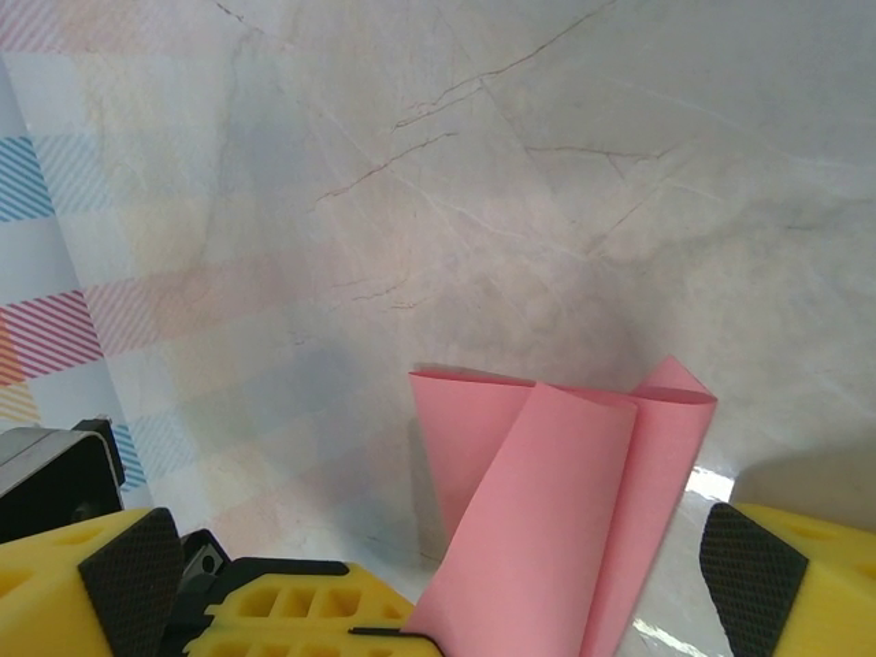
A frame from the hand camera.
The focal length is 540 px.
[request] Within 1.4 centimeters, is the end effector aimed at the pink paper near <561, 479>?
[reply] No
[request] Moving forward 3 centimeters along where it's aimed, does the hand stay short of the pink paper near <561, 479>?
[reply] No
